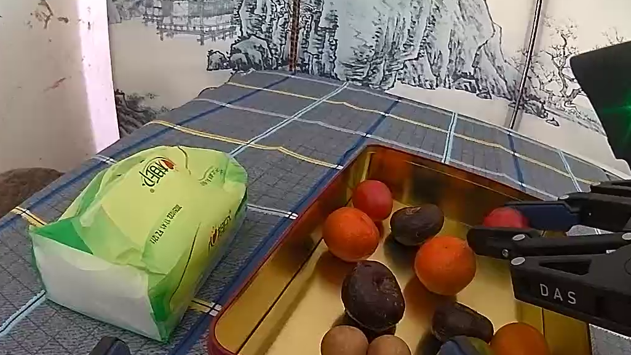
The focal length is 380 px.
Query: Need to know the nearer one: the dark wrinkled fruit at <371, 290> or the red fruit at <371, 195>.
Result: The dark wrinkled fruit is in front.
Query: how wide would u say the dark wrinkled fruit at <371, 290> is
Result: About 39 millimeters across.
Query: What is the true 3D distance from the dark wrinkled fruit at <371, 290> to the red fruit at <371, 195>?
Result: Around 109 millimeters, point to point.
